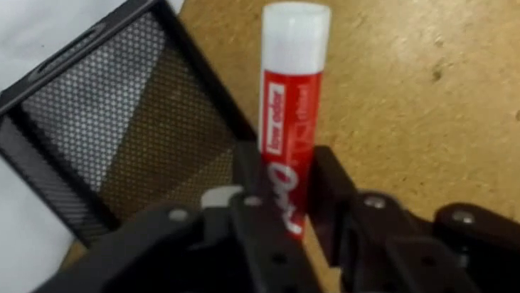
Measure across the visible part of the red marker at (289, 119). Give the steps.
Actual span ≈ 1.6 cm
Endpoints: (259, 116), (315, 122)
Apparent span = √((315 - 259)² + (122 - 116)²) = 56 px
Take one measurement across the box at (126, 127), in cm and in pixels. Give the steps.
Actual span ≈ 11.1 cm
Endpoints: (37, 194), (209, 66)
Apparent span = √((209 - 37)² + (194 - 66)²) = 214 px
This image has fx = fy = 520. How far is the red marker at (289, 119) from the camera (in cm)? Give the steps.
Distance = focal length × actual span / apparent span = 520 × 1.6 / 56 = 14.9 cm
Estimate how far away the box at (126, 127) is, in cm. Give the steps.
Distance = focal length × actual span / apparent span = 520 × 11.1 / 214 = 27.0 cm
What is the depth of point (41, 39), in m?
0.27
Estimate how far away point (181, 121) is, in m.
0.29
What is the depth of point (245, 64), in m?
0.29
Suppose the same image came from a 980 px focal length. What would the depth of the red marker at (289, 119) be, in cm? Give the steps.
Distance = focal length × actual span / apparent span = 980 × 1.6 / 56 = 28.0 cm
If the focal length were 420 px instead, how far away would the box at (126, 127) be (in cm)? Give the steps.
Distance = focal length × actual span / apparent span = 420 × 11.1 / 214 = 21.8 cm
